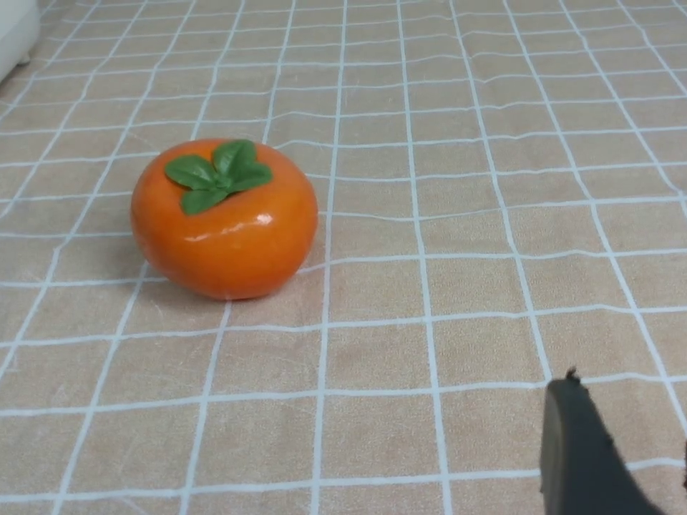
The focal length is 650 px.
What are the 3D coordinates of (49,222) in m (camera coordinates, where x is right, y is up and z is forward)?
(-0.167, 0.020, 0.384)

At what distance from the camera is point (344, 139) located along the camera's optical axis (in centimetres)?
42.4

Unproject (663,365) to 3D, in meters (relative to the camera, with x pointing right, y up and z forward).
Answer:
(0.133, -0.045, 0.263)

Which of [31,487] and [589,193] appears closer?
[31,487]

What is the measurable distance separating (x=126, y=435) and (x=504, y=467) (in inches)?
5.90

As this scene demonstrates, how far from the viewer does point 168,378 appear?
28.5cm

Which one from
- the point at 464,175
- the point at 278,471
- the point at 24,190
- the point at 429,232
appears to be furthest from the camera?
the point at 24,190

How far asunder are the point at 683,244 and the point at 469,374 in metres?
0.137

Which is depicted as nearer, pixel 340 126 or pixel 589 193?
pixel 589 193

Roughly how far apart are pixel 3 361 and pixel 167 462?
0.343 feet

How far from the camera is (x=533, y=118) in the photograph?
42.2 centimetres

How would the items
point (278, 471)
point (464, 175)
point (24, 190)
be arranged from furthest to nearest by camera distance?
point (24, 190) → point (464, 175) → point (278, 471)

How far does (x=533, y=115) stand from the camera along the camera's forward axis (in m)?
0.425

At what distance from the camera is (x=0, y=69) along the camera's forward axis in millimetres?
494

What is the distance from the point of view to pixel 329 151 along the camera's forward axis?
41.3 centimetres

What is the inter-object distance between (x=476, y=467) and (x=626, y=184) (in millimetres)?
202

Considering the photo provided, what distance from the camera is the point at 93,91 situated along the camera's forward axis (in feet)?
1.670

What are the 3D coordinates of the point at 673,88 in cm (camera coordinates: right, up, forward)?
(22.5, 11.6, 43.5)

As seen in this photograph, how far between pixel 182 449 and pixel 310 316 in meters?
0.082

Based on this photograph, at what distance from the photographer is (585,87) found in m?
0.446

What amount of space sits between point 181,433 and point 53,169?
0.779 ft

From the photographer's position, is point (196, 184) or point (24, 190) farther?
point (24, 190)

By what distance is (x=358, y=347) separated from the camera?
288mm
